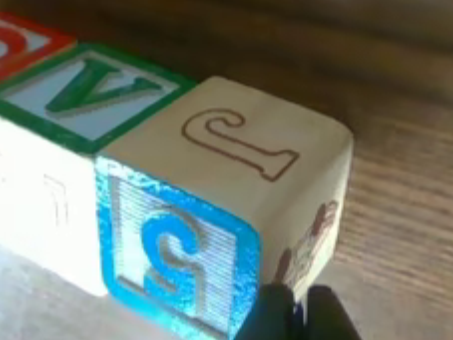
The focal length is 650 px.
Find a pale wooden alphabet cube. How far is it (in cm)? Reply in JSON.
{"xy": [222, 181], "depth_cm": 9.5}
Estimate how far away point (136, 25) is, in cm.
12.6
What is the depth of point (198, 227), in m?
0.094
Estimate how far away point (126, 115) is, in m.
0.110
